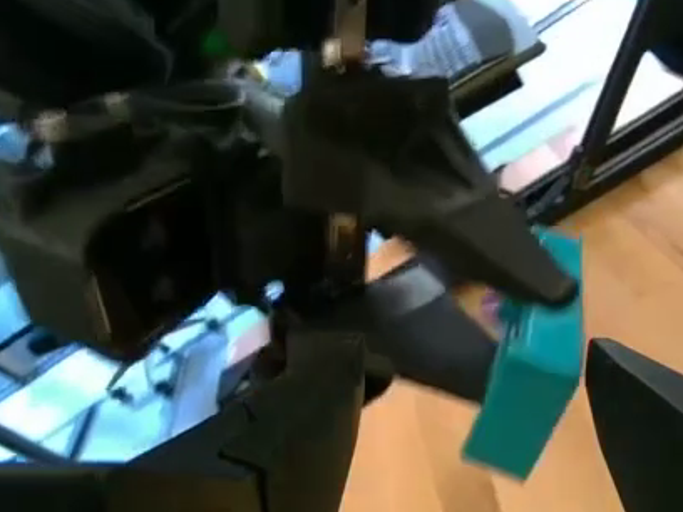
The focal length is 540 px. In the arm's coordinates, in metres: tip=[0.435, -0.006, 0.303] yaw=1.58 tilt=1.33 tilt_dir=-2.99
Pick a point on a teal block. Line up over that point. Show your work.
Teal block: at (536, 373)
Where the gripper would land: (492, 384)
Gap right in the picture ~ 0.011 m
Gap up in the picture ~ -0.003 m
Picture right, in the arm's axes = (cos(yaw), sin(yaw)) = (cos(1.58), sin(1.58)) = (-0.009, 1.000)
Picture up, in the arm's axes = (-sin(yaw), cos(yaw)) = (-1.000, -0.009)
Move = gap right * picture right + gap up * picture up = 0.011 * (-0.009, 1.000) + (-0.003) * (-1.000, -0.009) = (0.003, 0.011) m
Target = tip + move = (0.435, -0.006) + (0.003, 0.011) = (0.438, 0.005) m
Distance to move = sqrt(0.003**2 + 0.011**2) = 0.011 m
Lined up before the move (within 0.02 m)? 0.011 < 0.02, so yes
